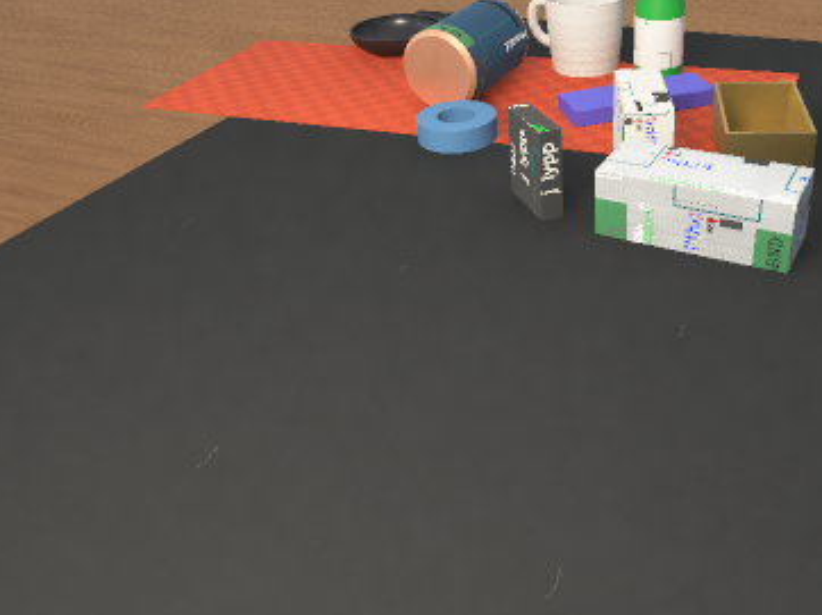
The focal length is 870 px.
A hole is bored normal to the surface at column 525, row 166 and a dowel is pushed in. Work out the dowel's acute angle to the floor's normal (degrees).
Approximately 90°
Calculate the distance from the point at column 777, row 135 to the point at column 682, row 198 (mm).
Approximately 118 mm
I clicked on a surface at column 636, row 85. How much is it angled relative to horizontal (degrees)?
Approximately 0°
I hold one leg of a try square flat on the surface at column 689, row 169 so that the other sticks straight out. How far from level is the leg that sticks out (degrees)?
Approximately 90°
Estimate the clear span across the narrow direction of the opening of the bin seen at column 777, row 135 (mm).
Approximately 56 mm
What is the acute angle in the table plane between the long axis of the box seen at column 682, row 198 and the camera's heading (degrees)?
Approximately 52°
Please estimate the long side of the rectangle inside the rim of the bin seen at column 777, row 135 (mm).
Approximately 96 mm
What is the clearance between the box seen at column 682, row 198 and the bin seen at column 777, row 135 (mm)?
Approximately 50 mm
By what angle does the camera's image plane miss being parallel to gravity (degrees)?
Approximately 34°
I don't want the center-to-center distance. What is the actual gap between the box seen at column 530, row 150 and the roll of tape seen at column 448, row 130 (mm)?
Approximately 81 mm
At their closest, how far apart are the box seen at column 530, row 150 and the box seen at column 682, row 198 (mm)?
Approximately 29 mm
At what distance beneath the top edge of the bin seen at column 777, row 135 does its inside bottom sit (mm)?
Approximately 36 mm
